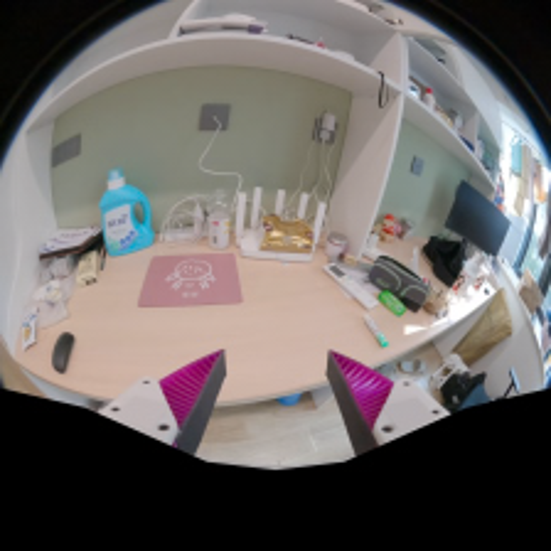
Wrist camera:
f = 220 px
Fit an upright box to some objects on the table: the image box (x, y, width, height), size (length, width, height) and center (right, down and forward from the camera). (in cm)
1. white and green tube: [364, 315, 25, 32]; [9.5, 2.2, 1.9]; [23.8, 13.6, 46.7] cm

